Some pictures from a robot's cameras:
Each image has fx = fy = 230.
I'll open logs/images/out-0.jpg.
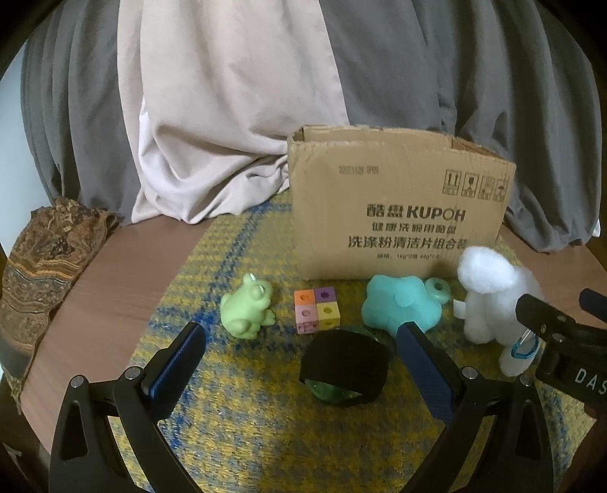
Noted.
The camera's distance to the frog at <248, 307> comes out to 8.0 inches.
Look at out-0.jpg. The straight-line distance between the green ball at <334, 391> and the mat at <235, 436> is 3.5 inches.
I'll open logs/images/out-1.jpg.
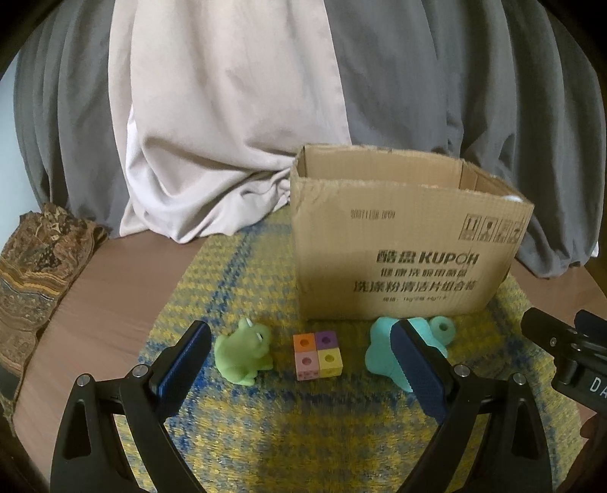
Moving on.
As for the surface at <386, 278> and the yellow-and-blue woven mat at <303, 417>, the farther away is the surface at <386, 278>.
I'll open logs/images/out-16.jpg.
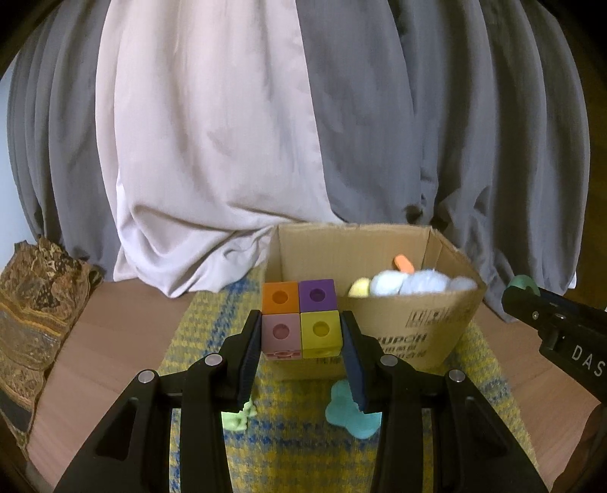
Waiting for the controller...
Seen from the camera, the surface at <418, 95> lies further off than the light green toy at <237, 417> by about 3.2 inches.
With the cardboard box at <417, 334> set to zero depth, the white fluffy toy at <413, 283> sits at 1.8 inches.
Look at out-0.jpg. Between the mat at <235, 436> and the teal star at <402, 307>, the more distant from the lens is the teal star.
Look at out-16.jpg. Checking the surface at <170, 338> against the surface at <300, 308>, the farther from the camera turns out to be the surface at <170, 338>.
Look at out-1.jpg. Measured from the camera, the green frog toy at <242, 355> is 7.1 inches away.
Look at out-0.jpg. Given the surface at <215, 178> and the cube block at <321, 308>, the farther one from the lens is the surface at <215, 178>.
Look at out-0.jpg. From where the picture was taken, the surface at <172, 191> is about 13.9 inches away.
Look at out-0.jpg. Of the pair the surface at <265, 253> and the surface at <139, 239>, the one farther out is the surface at <139, 239>.
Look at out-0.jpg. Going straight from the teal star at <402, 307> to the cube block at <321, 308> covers 2.9 inches.
